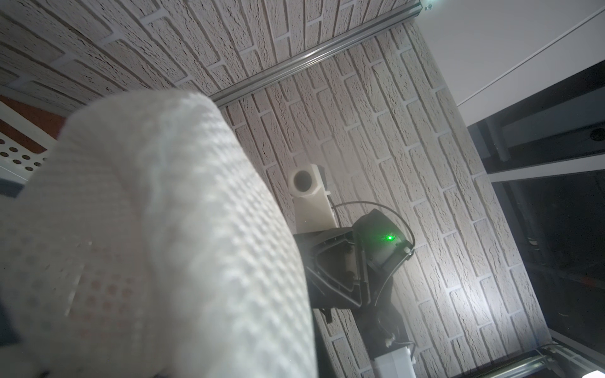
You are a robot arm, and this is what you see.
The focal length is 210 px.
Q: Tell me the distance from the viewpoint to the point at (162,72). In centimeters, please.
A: Close to 49.8 cm.
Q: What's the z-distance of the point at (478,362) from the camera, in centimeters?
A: Close to 61.1 cm.
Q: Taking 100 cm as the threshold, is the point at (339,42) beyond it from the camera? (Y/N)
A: N.
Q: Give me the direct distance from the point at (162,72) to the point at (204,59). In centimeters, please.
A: Close to 10.2 cm.
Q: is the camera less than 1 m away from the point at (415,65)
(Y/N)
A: Y.
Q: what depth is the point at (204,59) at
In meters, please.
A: Its depth is about 0.513 m.
